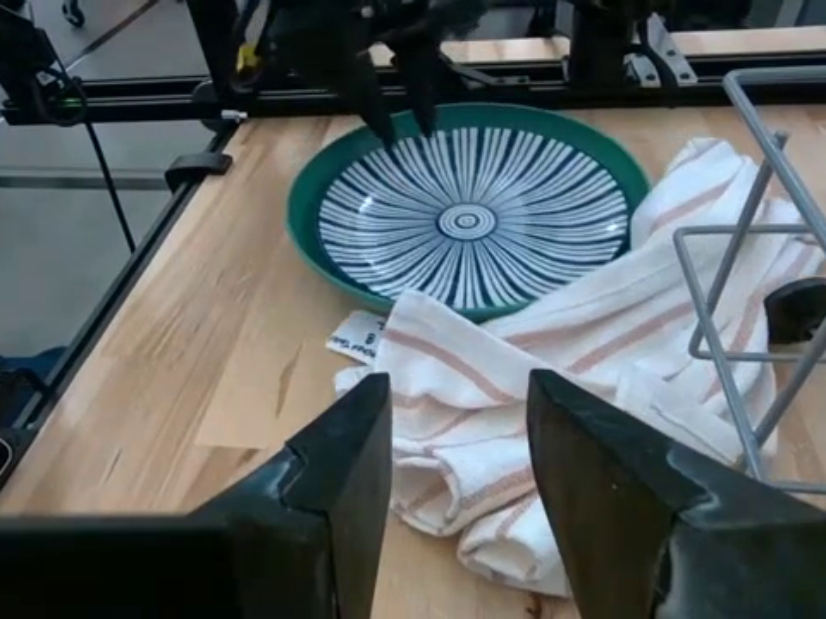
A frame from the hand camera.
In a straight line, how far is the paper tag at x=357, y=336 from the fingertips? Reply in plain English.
About 24.1 centimeters.

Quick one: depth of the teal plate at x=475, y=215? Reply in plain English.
Around 39.5 centimeters.

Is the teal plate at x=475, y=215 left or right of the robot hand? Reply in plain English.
That's right.

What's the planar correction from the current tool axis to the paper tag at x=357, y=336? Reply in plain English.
Move 4.0 centimeters to the left and 8.2 centimeters down.

